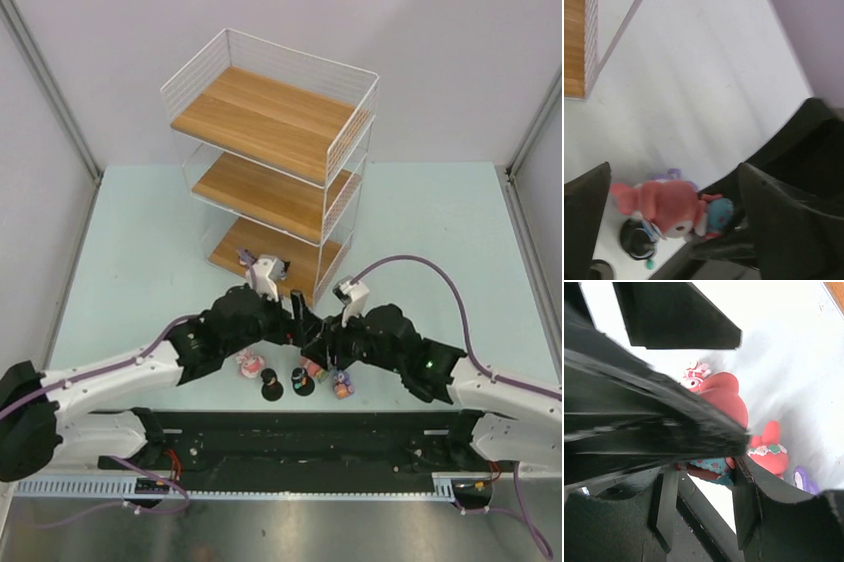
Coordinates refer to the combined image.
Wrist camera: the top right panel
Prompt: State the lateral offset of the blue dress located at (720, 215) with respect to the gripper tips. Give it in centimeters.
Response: 3.1 cm to the right

